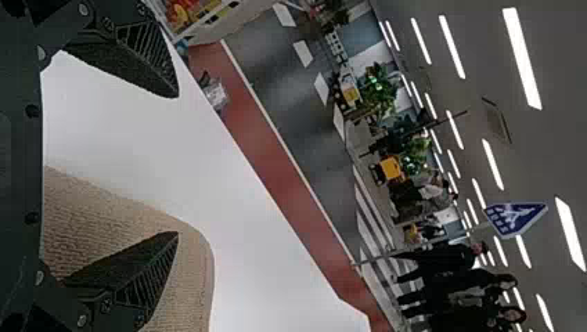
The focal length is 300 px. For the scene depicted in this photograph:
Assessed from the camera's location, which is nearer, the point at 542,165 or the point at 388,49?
the point at 542,165

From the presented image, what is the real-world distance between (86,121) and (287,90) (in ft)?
13.33

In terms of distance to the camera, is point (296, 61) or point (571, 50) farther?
point (296, 61)

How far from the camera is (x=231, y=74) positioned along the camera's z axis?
2767 mm

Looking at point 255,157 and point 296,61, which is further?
point 296,61

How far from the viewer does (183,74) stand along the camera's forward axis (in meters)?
0.40

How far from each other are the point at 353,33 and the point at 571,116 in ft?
22.42

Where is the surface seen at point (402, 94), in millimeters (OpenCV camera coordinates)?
(3083, -1993, 8501)

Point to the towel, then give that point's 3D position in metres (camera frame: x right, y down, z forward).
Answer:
[125,206], at (-0.119, 0.030, 0.211)

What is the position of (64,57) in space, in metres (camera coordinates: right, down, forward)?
(-0.192, -0.090, 0.248)

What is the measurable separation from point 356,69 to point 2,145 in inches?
370.49

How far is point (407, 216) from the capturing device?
7.49 metres

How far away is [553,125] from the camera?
11.413ft

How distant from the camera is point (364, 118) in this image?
8653mm

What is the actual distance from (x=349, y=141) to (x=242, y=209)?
6635 millimetres

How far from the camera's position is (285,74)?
4.51 meters

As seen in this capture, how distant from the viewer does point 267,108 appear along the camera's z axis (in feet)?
10.60

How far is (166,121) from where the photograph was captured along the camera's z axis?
13.08 inches
